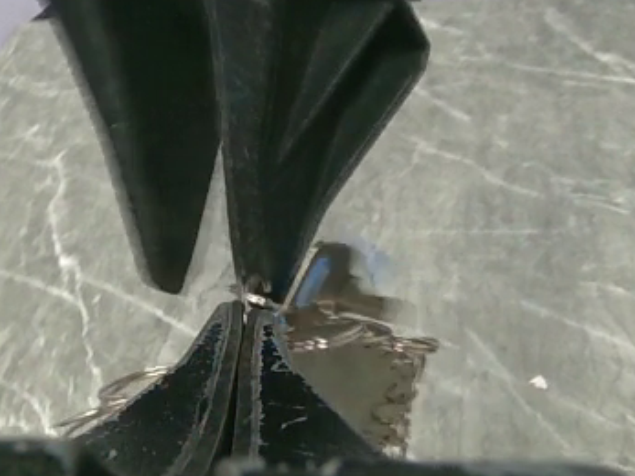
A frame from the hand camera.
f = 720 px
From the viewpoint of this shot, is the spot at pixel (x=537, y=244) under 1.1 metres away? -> Yep.
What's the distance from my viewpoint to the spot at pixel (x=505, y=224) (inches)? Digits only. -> 19.8
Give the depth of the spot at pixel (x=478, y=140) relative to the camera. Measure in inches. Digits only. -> 22.3
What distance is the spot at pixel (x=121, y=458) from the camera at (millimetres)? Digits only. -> 74
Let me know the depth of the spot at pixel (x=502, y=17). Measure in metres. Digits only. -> 0.674
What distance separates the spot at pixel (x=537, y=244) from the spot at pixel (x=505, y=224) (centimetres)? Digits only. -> 2.7
